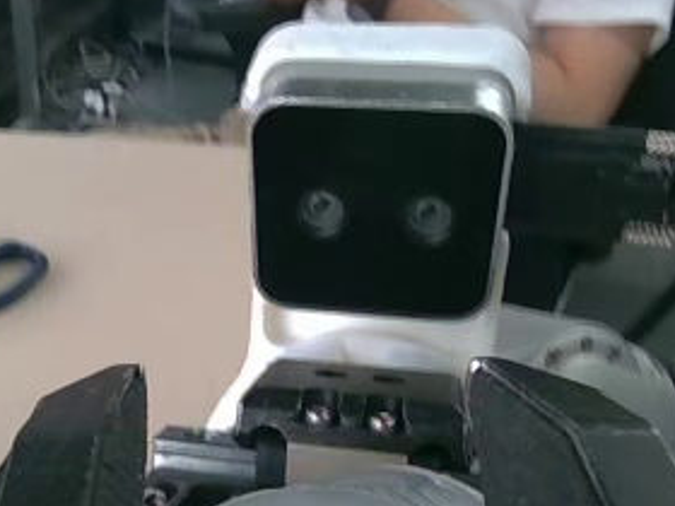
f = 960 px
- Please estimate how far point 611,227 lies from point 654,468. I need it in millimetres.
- Straight line: 87 millimetres.
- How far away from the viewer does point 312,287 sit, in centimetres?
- I'd say 15.9 centimetres.
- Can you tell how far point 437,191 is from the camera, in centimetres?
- Point 437,191 sits about 15.0 centimetres away.
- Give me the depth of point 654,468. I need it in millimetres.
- The depth is 74 millimetres.
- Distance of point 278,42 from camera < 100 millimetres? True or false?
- false
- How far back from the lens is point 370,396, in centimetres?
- It's about 16.6 centimetres away.
